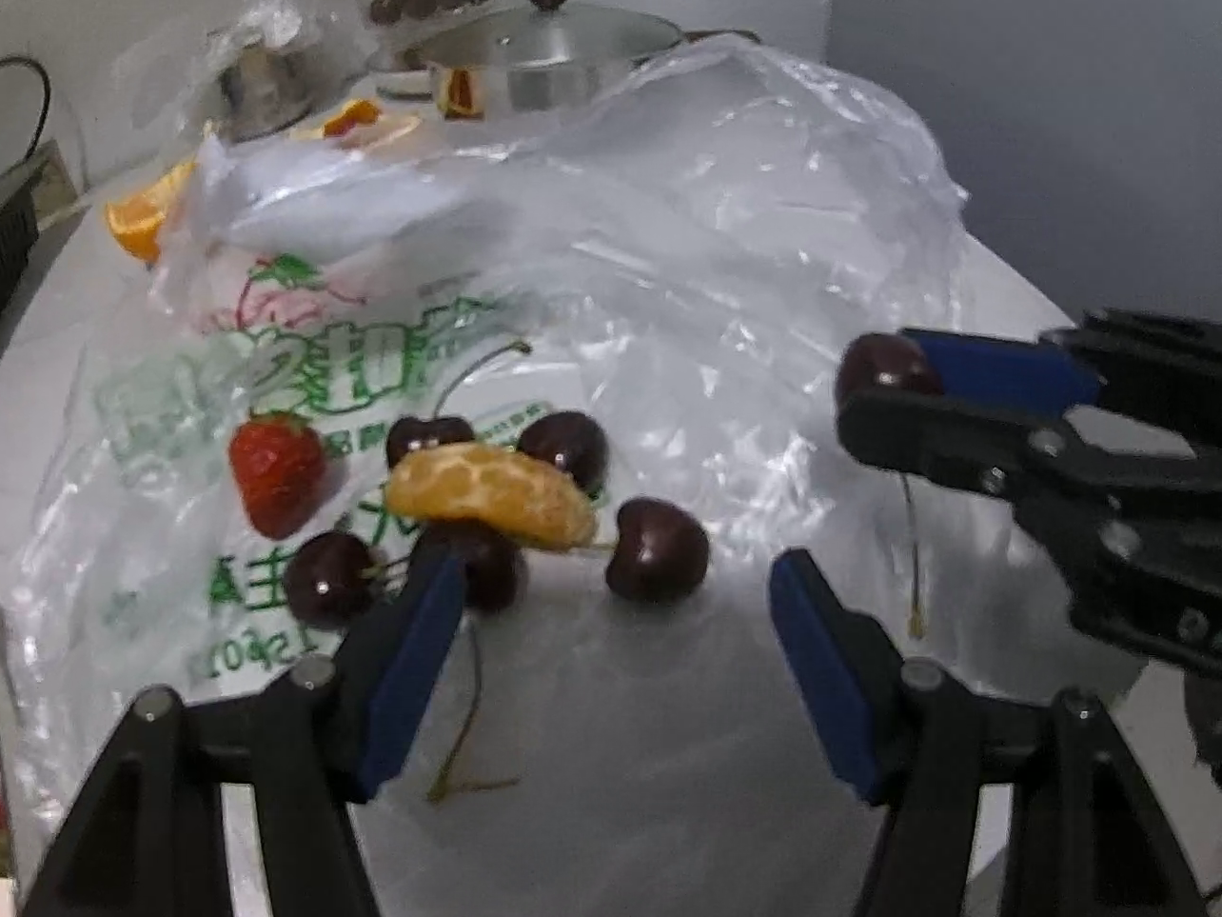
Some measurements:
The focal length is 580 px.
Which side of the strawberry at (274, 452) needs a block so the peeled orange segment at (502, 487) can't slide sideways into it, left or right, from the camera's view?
Right
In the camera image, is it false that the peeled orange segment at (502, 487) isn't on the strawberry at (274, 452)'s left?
No
